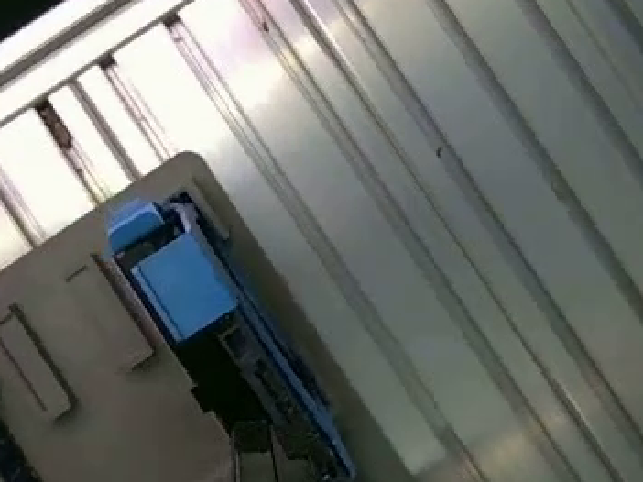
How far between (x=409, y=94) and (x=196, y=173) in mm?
118

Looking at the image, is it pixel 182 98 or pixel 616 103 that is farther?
pixel 616 103

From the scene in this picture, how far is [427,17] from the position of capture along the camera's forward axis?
37.9 centimetres

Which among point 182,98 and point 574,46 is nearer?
point 182,98

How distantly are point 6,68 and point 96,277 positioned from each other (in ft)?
0.39

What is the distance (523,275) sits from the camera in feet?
1.29

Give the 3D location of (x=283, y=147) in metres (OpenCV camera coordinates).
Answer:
(-0.020, -0.048, 0.373)

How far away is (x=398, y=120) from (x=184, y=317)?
0.20 metres

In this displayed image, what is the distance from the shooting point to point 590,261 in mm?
396

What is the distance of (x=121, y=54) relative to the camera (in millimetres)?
359

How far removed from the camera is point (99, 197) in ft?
1.20

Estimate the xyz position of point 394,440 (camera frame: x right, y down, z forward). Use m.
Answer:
(0.036, 0.100, 0.386)

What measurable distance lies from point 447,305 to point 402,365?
0.128ft

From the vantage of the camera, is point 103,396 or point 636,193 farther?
point 636,193

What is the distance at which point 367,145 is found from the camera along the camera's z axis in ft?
1.24

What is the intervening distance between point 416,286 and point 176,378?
13.0 cm

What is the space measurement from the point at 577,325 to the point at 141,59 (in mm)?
262

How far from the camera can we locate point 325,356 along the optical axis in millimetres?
376

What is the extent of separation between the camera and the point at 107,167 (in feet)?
1.19

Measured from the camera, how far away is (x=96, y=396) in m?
0.36

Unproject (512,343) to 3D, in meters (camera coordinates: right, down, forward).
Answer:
(0.096, 0.051, 0.393)
